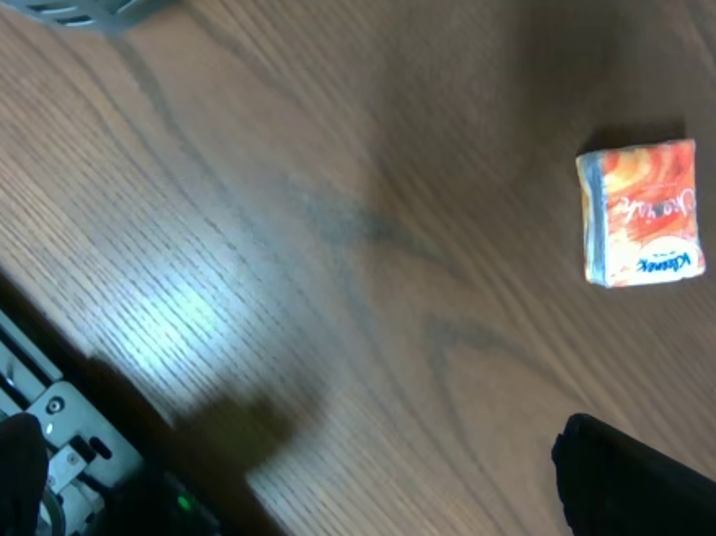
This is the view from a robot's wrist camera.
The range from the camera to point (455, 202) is 12.4 in.
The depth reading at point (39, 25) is 11.3 in.
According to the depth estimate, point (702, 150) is 12.8 in from the camera.
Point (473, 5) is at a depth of 12.1 in.
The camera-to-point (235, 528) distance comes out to 12.7 in.
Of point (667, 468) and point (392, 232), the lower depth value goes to point (667, 468).
